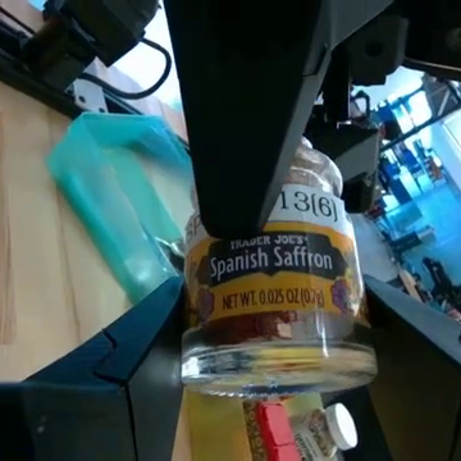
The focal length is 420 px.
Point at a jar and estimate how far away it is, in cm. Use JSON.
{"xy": [279, 334], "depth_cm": 7.8}
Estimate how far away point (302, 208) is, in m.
0.089
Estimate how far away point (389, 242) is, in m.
4.156
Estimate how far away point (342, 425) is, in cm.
44.2
